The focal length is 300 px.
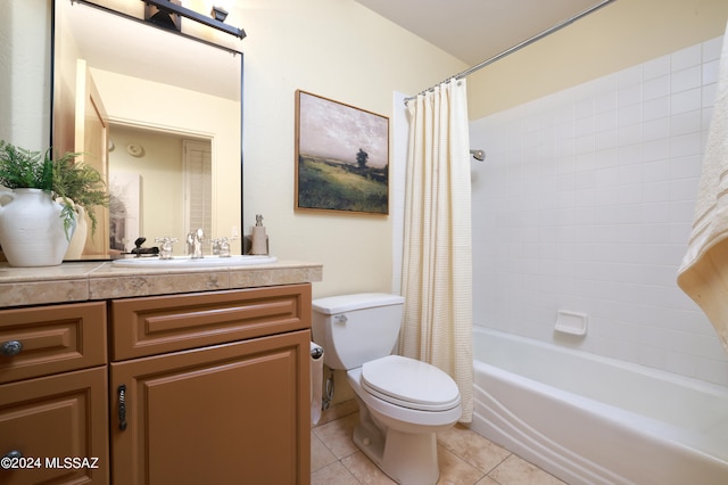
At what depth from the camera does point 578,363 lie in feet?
5.73

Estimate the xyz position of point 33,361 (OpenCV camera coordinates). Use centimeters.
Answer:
(-69, 25, 63)

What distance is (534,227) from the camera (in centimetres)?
202

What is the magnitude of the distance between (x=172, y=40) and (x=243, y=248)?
3.05ft

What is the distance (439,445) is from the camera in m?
1.52

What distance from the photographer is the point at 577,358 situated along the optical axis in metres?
1.76

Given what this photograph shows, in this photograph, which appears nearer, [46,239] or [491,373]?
[46,239]

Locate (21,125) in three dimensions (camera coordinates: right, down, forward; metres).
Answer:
(-1.17, -0.40, 1.03)

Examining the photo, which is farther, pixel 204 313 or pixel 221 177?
pixel 221 177

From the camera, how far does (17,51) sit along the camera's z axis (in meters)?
1.02

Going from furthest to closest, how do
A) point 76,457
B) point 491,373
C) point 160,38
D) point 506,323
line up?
point 506,323 > point 491,373 > point 160,38 > point 76,457

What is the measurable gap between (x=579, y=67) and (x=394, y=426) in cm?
224

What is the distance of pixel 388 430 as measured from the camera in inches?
53.8

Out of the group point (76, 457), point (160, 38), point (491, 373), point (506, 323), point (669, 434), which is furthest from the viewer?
point (506, 323)

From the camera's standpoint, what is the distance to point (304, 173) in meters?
1.62

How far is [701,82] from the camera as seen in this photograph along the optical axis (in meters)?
1.43

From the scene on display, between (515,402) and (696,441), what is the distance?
1.94 ft

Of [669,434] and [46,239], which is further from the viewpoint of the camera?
[669,434]

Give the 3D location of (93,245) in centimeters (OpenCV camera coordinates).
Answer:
(-100, 1, 111)

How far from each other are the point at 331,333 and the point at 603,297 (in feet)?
5.09

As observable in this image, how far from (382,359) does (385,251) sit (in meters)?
0.69

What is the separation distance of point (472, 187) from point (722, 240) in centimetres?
166

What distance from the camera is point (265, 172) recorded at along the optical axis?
59.6 inches
